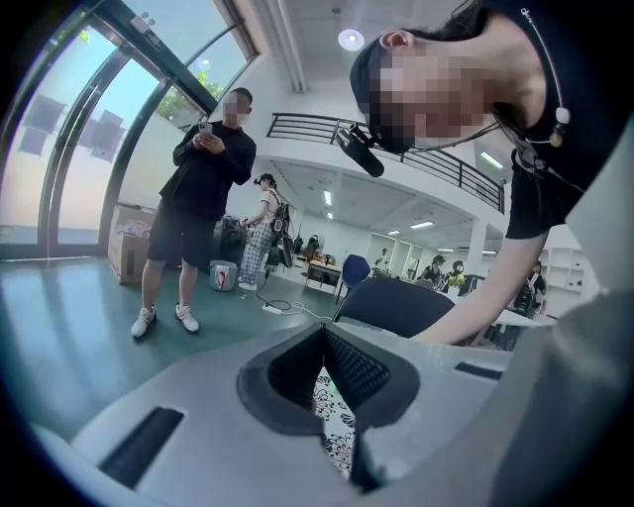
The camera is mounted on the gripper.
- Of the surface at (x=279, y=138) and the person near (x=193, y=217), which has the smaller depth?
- the person near (x=193, y=217)
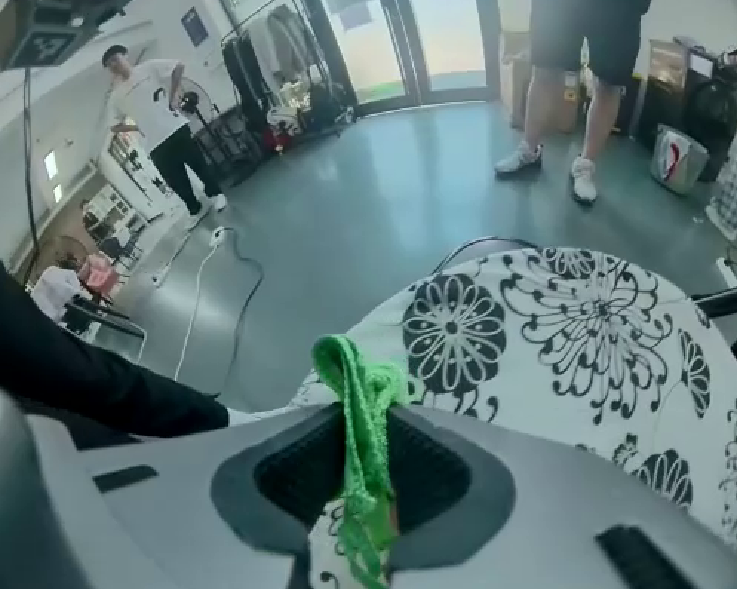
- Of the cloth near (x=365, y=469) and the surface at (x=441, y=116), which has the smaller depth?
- the cloth near (x=365, y=469)
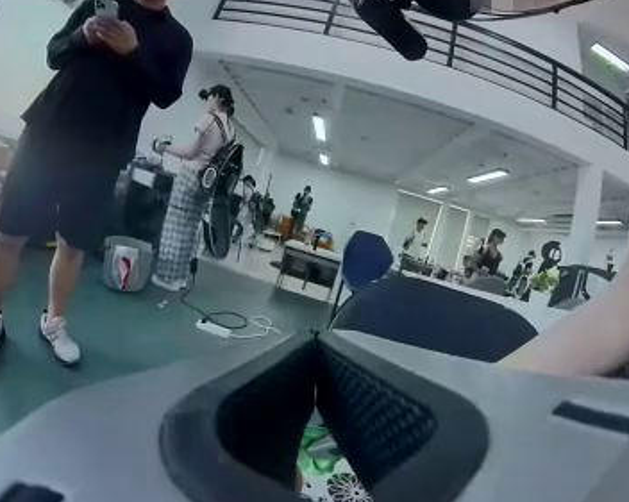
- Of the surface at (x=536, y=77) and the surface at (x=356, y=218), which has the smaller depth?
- the surface at (x=536, y=77)
